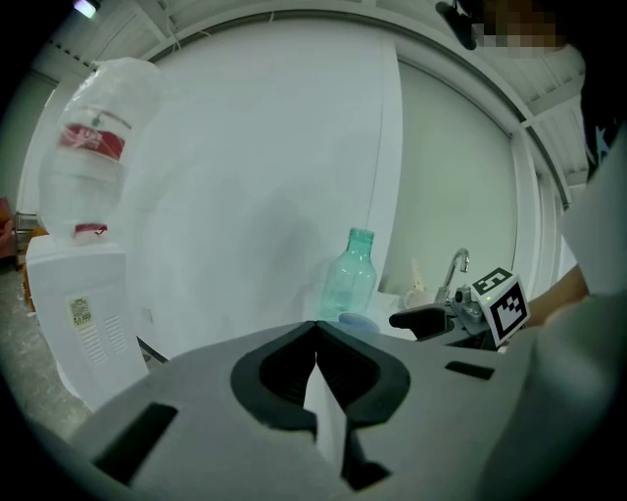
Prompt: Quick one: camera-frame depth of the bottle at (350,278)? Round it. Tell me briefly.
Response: That's 34 cm.

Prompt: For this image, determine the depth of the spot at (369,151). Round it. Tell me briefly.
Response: Depth: 46 cm.

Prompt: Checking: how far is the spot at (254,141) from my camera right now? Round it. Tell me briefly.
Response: The depth is 46 cm.

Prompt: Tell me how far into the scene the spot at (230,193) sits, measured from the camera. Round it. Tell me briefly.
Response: The depth is 47 cm.

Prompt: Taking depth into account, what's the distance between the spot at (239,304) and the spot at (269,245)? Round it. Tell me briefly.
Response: About 26 cm, straight-line.

